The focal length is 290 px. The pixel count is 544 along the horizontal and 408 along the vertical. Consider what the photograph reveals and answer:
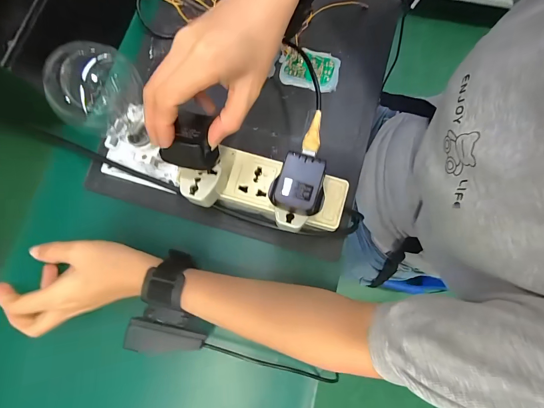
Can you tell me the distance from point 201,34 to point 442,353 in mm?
260

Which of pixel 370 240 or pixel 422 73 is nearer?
pixel 370 240

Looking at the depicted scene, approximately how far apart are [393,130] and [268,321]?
0.355 metres

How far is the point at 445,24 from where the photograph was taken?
113.1 cm

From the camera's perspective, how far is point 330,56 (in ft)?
1.152

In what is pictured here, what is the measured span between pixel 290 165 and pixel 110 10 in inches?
16.29

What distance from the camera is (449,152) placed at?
281mm

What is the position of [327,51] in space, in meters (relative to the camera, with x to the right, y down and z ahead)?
(0.066, -0.182, 0.352)

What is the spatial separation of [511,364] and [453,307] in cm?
5.2

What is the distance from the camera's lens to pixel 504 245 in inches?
8.61

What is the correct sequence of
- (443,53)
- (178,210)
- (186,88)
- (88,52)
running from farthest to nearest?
1. (443,53)
2. (178,210)
3. (88,52)
4. (186,88)

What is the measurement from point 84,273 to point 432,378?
0.935ft

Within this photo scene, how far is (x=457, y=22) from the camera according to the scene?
44.49 inches

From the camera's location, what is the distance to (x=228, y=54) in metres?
0.190

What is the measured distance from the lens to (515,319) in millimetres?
181

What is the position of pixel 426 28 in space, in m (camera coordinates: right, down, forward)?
(0.597, -0.679, 1.131)

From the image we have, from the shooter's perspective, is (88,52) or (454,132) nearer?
(88,52)

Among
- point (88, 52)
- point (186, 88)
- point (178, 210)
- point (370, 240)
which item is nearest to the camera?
point (186, 88)

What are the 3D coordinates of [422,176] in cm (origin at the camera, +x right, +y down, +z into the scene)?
(17.1, -3.2, 33.0)

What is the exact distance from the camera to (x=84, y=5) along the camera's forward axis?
432mm

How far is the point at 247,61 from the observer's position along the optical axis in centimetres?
20.3

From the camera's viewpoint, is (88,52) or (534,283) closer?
(534,283)

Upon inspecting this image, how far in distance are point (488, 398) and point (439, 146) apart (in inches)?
8.62
